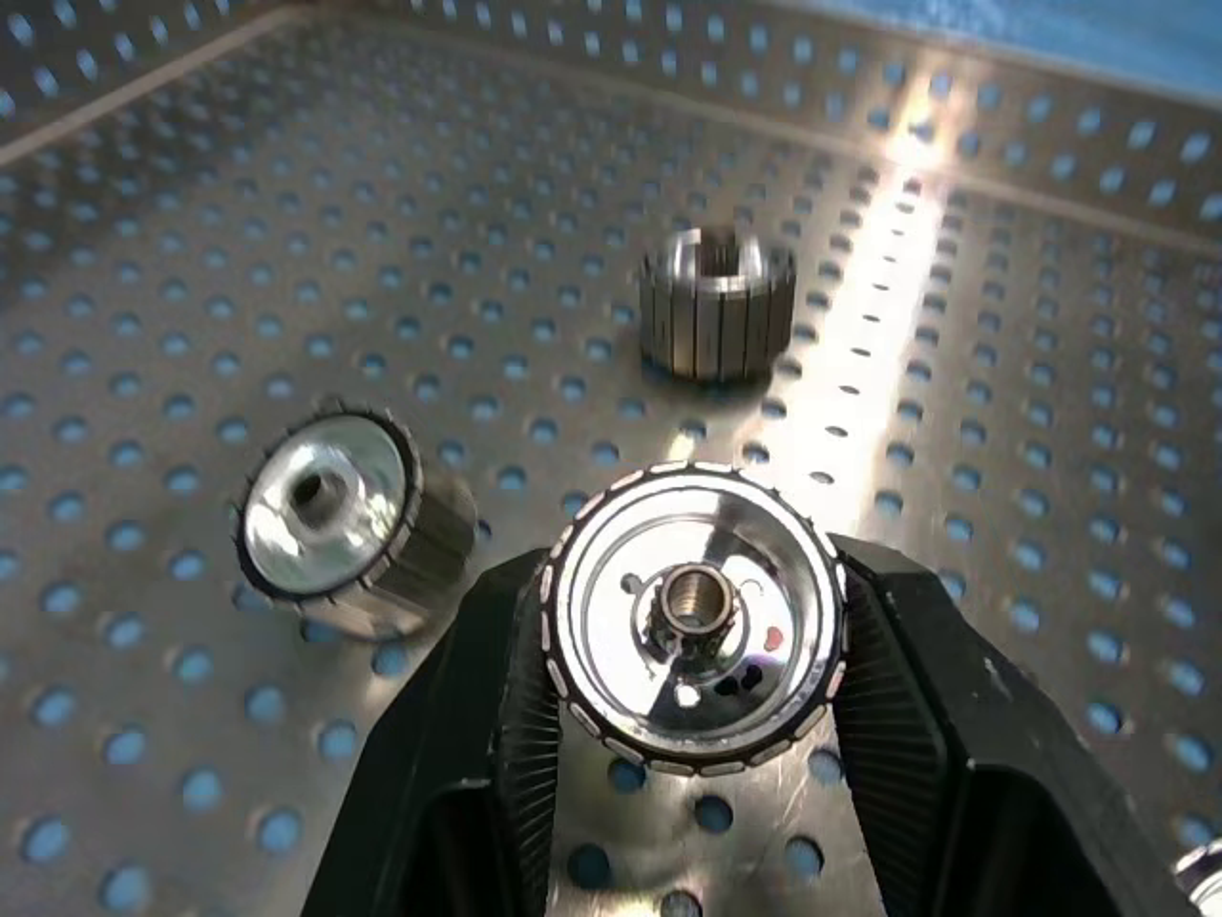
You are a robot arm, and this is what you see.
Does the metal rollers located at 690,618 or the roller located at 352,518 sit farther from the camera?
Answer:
That would be the roller.
